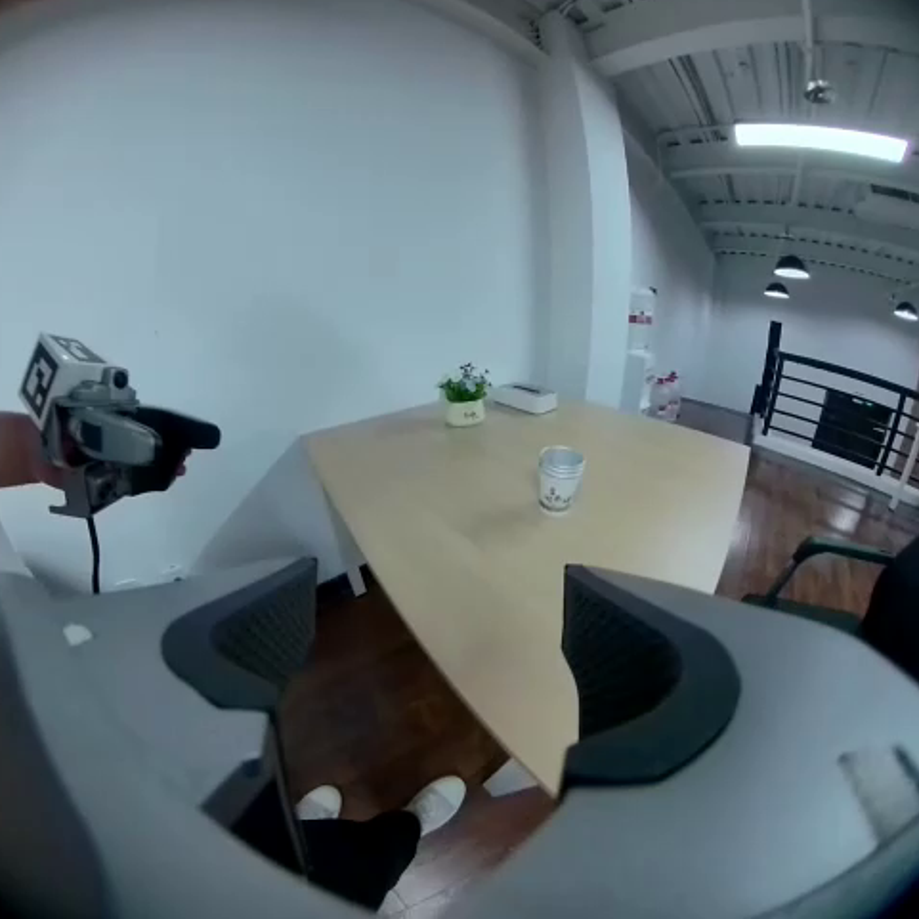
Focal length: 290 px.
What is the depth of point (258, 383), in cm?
82.0
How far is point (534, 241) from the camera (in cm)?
126.8
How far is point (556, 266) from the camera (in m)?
1.343
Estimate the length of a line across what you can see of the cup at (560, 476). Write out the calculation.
Physical span ~ 11.8 cm
Opposite edges: (560, 446), (560, 511)
Span in the image = 511 - 446 = 65 px
